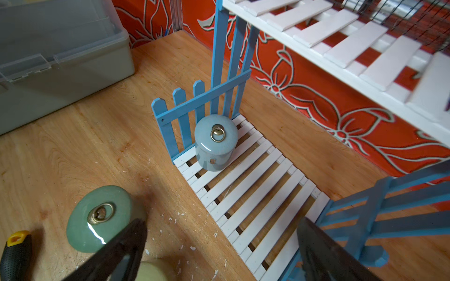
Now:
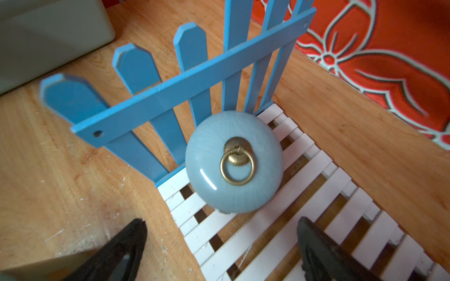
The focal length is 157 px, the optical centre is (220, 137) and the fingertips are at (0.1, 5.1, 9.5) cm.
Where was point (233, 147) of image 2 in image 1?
[215, 127]
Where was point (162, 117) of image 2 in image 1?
[183, 116]
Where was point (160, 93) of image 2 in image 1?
[186, 105]
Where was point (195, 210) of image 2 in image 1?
[195, 172]
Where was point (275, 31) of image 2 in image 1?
[233, 79]
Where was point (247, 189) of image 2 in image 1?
[222, 144]
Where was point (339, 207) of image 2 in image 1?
[274, 168]
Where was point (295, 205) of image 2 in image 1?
[250, 168]
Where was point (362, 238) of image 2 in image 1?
[285, 182]
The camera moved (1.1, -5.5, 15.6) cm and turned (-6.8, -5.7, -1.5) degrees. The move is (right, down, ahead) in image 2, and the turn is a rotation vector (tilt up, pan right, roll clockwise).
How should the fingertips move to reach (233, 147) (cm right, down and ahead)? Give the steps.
Same point in image 1: (215, 127)
Lens distortion: small, but non-square pixels can throw off triangulation
Depth by eye ≈ 11.7 cm
Right of the camera = (x - centre x) · depth / focal length = (233 - 220) · 11.7 / 157 = 1.0 cm
Down from the camera = (y - centre y) · depth / focal length = (147 - 137) · 11.7 / 157 = 0.7 cm
From the fingertips = (right, down, depth) - fingertips = (1.0, 0.7, 11.7) - (0.1, 5.1, 9.5) = (0.9, -4.4, 2.2) cm
Between the fingers? no
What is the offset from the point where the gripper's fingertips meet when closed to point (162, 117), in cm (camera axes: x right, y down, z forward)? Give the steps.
Same point in image 1: (183, 116)
Lens distortion: small
Without the rotation = (183, 116) rotated by (6.8, 5.7, 1.5) degrees = (199, 96)
Parallax in x = 199 - 162 = 37 px
Pixels from centre = 199 - 220 = -21 px
Depth = (focal length · move right - pixels from centre · move ahead) / parallax = (157 · 1.1 - (-21) · 15.6) / 37 = (172.7 - (-327.6)) / 37 = 500.3 / 37 = 13.5 cm
Right of the camera = (x - centre x) · depth / focal length = (162 - 220) · 13.5 / 157 = -5.0 cm
Down from the camera = (y - centre y) · depth / focal length = (117 - 137) · 13.5 / 157 = -1.7 cm
From the fingertips = (right, down, depth) - fingertips = (-5.0, -1.7, 13.5) - (0.1, 5.1, 9.5) = (-5.1, -6.8, 4.0) cm
Between the fingers? no
